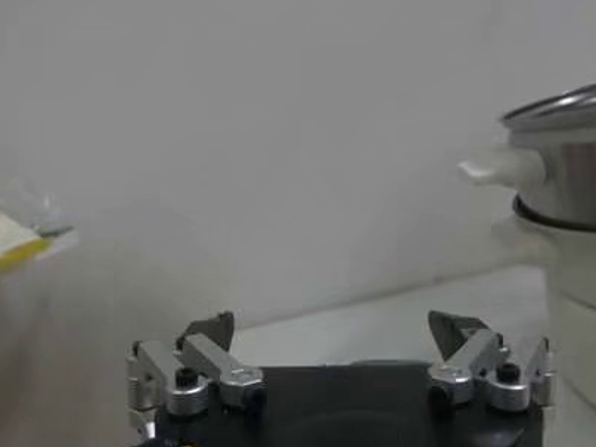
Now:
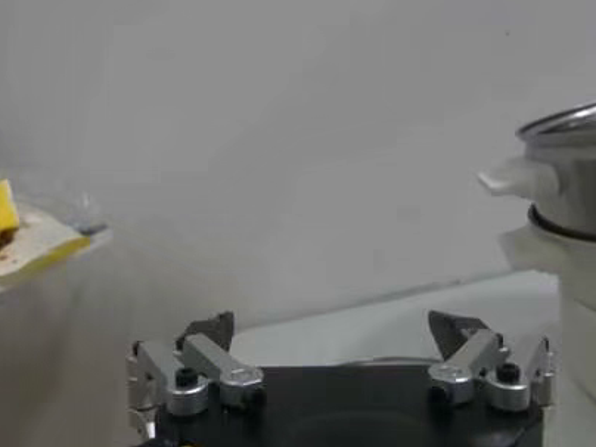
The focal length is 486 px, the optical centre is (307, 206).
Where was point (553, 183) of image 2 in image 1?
[539, 170]
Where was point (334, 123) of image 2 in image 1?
[310, 116]
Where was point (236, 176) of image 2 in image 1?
[209, 173]
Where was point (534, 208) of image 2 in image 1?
[519, 198]
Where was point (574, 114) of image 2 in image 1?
[559, 101]
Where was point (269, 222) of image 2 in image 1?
[244, 220]
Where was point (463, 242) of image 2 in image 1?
[446, 238]
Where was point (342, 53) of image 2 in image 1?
[317, 43]
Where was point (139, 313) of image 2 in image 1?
[110, 319]
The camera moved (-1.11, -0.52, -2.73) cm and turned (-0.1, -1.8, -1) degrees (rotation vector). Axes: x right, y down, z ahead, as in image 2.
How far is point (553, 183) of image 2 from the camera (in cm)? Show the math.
In image 1: (539, 170)
Lens distortion: small
Without the rotation = (539, 170) rotated by (0.1, 1.8, 1) degrees = (559, 173)
Disparity in y = 173 − 183 = -10 px
Pixels from centre = 173 − 206 = -33 px
Depth = (focal length × move down − pixels from centre × move ahead) / disparity = (486 × (-0.52) − (-33) × (-2.73)) / (-10) = (-252.72 − 90.09) / (-10) = -342.81 / (-10) = 34.3 cm
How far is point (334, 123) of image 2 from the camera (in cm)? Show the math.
In image 1: (310, 116)
Lens distortion: small
Without the rotation = (310, 116) rotated by (0.1, 1.8, 1) degrees = (327, 115)
Disparity in y = 115 − 123 = -8 px, too small to triangulate
Estimated depth ≈ 67.8 cm
